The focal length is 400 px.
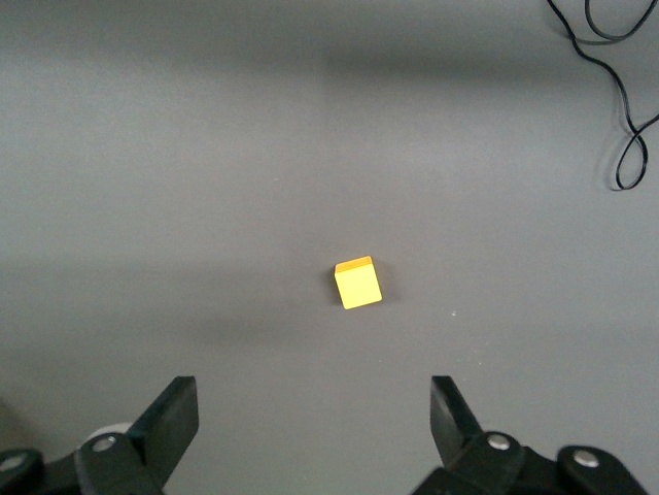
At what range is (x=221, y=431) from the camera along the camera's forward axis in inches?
23.98

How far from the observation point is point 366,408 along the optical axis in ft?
1.957

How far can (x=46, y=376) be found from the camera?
0.595 meters

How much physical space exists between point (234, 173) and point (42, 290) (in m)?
0.330

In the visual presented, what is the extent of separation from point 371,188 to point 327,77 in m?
0.150

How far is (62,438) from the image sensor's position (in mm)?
616

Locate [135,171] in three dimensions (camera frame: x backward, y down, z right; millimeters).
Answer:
(-532, -104, -264)

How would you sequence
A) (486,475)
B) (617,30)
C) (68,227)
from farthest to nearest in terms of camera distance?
(68,227)
(617,30)
(486,475)

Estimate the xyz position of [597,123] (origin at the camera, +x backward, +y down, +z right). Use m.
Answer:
(-0.510, -0.162, 0.343)

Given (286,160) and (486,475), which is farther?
(286,160)

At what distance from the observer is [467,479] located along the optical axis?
8.6 cm

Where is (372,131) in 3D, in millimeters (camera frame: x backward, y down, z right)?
(-517, -152, 52)

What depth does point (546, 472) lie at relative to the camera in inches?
3.90

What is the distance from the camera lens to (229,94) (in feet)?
1.675

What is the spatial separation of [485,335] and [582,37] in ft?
1.328

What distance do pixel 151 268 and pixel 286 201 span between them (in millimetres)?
214

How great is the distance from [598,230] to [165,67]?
613mm

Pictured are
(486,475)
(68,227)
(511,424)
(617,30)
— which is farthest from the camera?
(511,424)

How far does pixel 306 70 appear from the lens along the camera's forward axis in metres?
0.503

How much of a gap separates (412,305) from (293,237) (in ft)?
0.629

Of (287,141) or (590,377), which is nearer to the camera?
(287,141)

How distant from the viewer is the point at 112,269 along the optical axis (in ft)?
1.837

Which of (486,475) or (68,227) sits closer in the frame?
(486,475)
